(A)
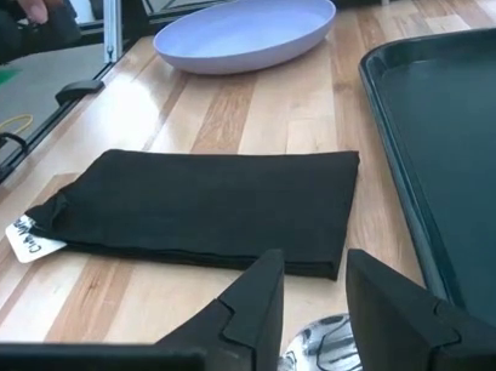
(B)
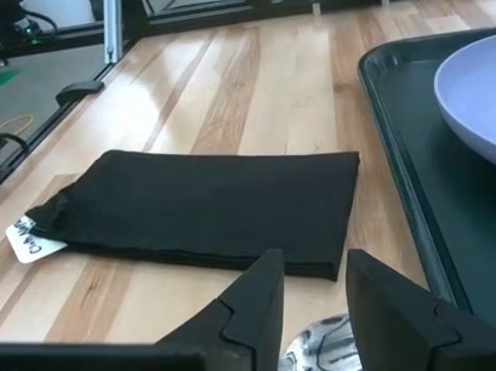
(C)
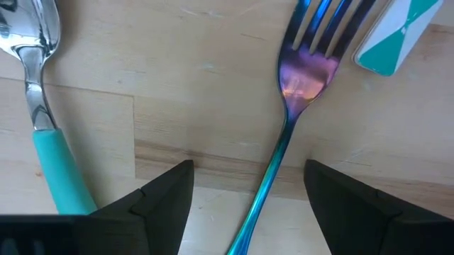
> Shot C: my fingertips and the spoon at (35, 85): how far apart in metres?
My estimate: 0.098m.
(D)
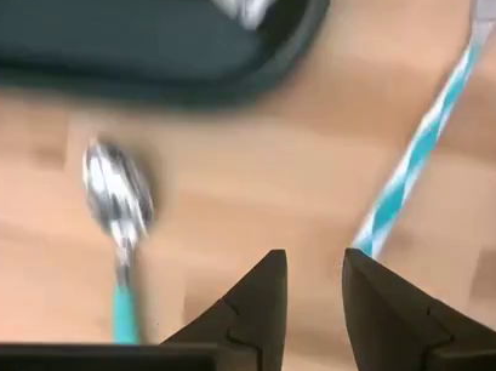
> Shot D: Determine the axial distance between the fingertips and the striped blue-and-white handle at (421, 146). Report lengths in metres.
The striped blue-and-white handle at (421, 146) is 0.106m ahead.
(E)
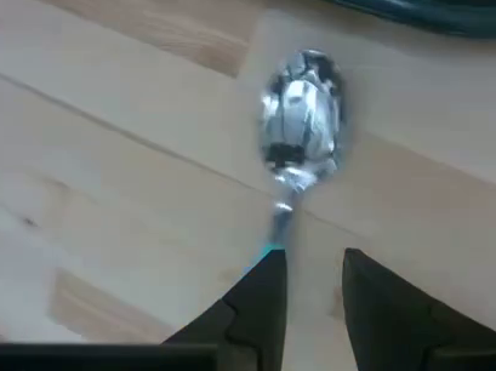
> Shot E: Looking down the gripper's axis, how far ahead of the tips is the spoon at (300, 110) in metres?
Approx. 0.071m.
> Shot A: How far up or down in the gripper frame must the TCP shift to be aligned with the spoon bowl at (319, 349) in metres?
I'd say 0.084m down.
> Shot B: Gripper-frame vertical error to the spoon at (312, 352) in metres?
Just 0.086m down.
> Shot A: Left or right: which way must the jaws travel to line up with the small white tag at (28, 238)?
Left, no doubt.
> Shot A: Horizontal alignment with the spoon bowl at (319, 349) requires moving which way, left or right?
From what I can see, right.
